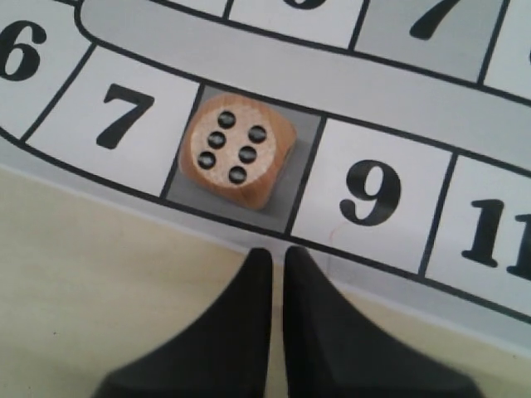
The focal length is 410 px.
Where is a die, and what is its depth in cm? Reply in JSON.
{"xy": [238, 141], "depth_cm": 11.6}
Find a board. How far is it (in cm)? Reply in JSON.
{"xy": [402, 186], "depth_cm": 14.1}
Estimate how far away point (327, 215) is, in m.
0.141
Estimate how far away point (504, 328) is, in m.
0.135
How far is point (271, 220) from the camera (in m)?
0.142
